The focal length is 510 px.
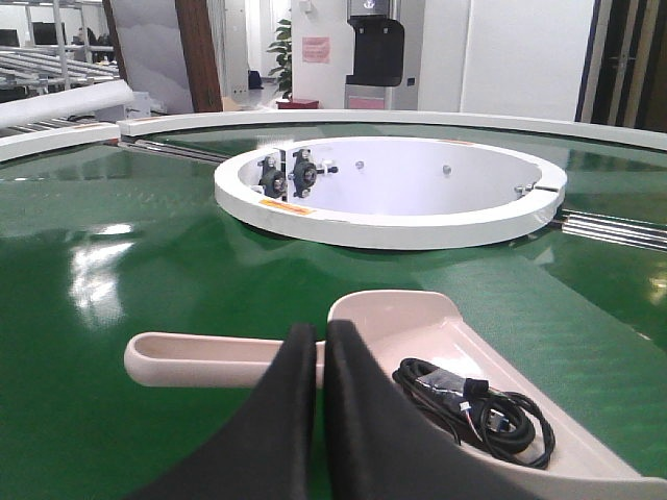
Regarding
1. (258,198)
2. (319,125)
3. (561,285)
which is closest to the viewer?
(561,285)

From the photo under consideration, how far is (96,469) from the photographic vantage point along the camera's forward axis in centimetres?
31.3

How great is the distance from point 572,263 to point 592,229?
147mm

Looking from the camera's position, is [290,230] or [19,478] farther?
[290,230]

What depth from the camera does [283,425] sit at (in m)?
0.081

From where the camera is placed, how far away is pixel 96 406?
0.364 m

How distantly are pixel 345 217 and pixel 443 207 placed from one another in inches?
22.02

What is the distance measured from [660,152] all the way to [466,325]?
43.11 inches

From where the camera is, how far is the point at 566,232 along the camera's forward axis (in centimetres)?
70.9

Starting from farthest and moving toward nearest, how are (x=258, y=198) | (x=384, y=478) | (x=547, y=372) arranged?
1. (x=258, y=198)
2. (x=547, y=372)
3. (x=384, y=478)

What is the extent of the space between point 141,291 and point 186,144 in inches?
32.97

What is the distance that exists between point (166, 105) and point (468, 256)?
172.1 centimetres

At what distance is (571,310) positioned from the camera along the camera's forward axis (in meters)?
0.503

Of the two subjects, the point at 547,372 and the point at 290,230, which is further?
the point at 290,230

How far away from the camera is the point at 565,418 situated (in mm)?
357

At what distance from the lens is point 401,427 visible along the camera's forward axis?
0.079m

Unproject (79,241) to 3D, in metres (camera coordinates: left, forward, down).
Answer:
(0.303, 0.659, 0.017)

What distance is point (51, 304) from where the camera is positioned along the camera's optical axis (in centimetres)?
50.2

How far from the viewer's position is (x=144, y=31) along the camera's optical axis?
1.970 m

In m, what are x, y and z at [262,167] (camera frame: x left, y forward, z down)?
(0.108, 0.987, -0.116)

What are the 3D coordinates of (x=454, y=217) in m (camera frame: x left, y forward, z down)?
(-0.172, 0.646, -0.013)

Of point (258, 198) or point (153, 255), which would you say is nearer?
point (153, 255)

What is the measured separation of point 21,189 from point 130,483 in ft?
2.402
